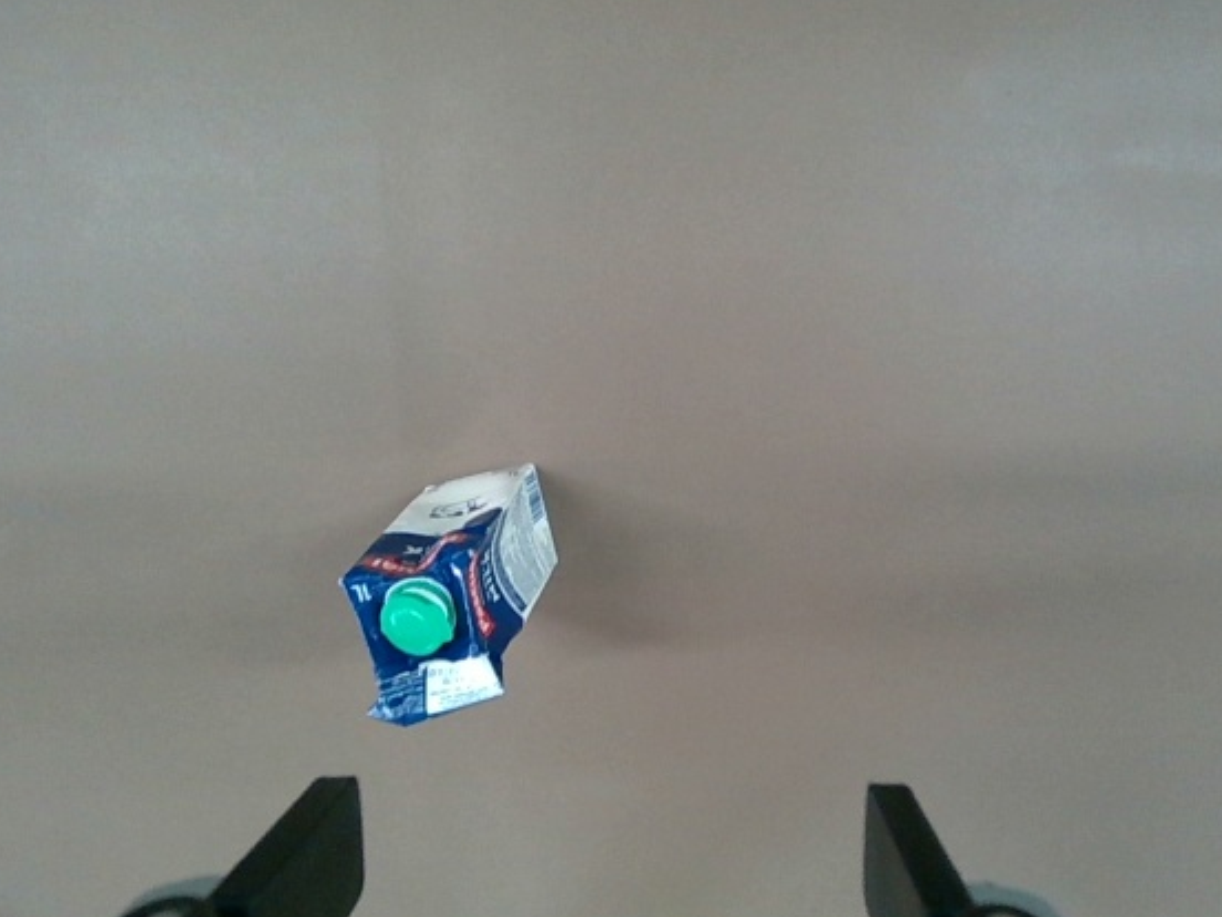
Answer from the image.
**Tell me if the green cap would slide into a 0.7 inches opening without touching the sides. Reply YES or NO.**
NO.

